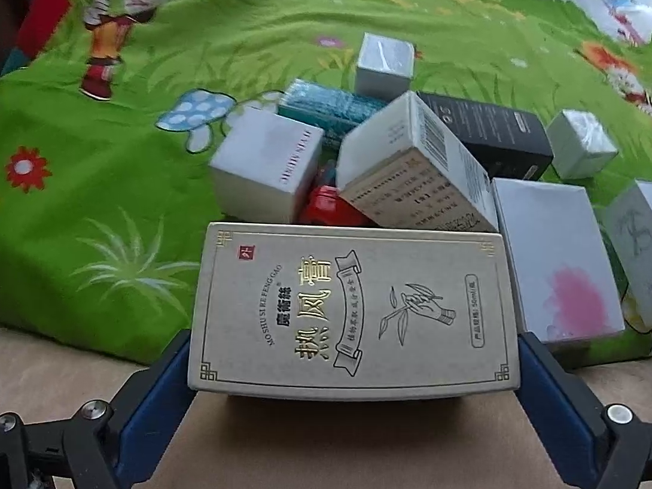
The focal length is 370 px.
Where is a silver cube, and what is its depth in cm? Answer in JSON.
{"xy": [384, 64], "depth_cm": 20.7}
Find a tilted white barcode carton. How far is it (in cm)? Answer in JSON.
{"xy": [415, 166], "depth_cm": 13.5}
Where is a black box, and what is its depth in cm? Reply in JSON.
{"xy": [488, 132], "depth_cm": 19.1}
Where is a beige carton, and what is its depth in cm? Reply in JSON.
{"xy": [355, 312], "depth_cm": 10.0}
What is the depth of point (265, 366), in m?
0.092
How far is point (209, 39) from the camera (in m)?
0.265
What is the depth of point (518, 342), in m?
0.102
